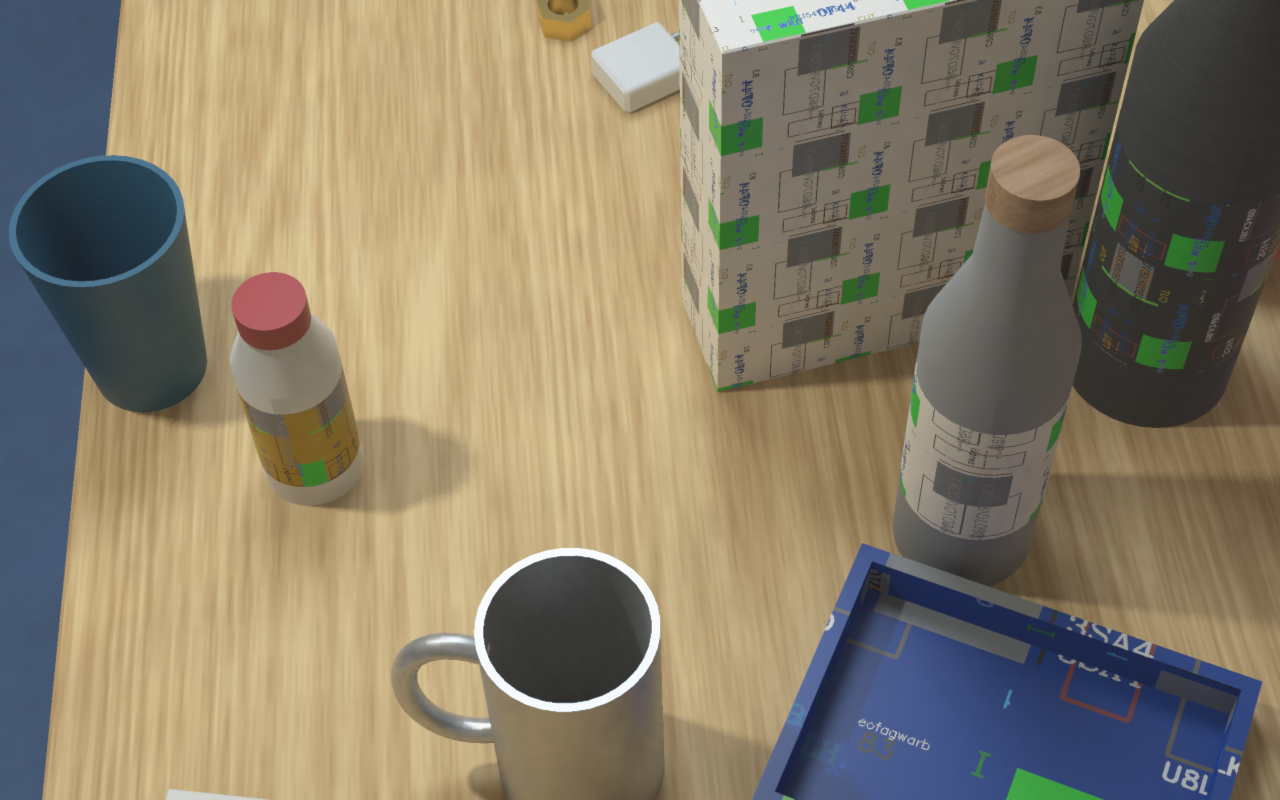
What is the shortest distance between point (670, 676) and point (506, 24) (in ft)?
1.30

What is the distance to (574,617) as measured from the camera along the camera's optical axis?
0.76 m

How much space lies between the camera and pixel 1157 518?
0.86 meters

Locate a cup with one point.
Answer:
[129, 311]

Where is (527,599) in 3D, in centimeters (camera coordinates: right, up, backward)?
(-4.2, -7.5, -74.1)

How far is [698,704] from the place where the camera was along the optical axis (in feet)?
2.67

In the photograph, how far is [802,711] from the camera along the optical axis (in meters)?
0.78

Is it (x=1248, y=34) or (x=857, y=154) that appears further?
(x=857, y=154)

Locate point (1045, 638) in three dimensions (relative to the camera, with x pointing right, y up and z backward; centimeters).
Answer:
(16.7, -9.8, -81.5)

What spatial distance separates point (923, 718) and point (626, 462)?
177mm

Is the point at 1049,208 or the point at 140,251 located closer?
the point at 1049,208

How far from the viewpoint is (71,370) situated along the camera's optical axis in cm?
175.6

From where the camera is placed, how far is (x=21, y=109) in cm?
194.7

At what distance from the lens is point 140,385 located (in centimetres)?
88.8

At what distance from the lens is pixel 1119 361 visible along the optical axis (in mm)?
863

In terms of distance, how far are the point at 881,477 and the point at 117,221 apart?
359mm

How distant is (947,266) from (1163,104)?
15.4 centimetres

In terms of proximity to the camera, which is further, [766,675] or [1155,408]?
[1155,408]

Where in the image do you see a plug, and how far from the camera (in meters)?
(639, 66), 1.007 meters
